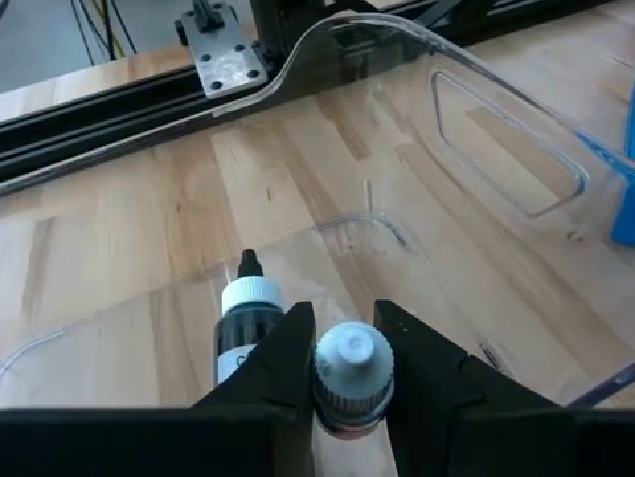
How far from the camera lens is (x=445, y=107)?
311 mm

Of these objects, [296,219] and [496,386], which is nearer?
[496,386]

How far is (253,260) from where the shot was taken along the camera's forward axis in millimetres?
221

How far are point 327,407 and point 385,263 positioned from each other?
0.16 m

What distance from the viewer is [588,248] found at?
21.7 centimetres

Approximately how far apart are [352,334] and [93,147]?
320 millimetres

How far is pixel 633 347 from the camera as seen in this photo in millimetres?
182

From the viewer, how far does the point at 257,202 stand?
0.894 ft

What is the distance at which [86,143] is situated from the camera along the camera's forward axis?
32.1 centimetres

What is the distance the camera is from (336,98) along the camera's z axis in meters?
0.34

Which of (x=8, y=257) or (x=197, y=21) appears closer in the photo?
(x=8, y=257)

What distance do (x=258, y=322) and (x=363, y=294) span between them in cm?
6.4

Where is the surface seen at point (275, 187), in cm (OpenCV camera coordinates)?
(-2.7, -3.3, 27.9)

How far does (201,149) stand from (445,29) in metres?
0.22

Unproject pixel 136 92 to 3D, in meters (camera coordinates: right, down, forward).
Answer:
(-0.152, -0.123, 0.356)

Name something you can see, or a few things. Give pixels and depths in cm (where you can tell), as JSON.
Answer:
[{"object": "clear plastic tray", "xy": [476, 159]}, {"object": "white cap", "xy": [351, 357], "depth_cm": 7.2}]

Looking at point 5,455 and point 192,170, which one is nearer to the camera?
point 5,455

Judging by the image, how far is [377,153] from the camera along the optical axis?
28.9 cm
